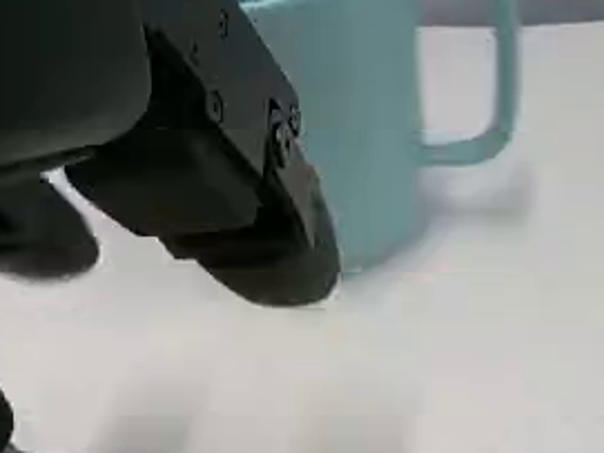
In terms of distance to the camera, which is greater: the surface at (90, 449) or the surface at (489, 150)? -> The surface at (489, 150)
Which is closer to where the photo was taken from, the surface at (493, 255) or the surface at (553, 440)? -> The surface at (553, 440)
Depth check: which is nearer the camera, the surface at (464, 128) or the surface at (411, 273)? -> The surface at (411, 273)
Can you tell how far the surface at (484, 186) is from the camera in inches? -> 13.1 inches
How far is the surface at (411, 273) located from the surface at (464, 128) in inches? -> 3.6 inches
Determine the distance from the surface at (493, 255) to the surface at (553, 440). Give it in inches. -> 3.2 inches
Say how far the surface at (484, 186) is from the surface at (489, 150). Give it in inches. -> 1.7 inches
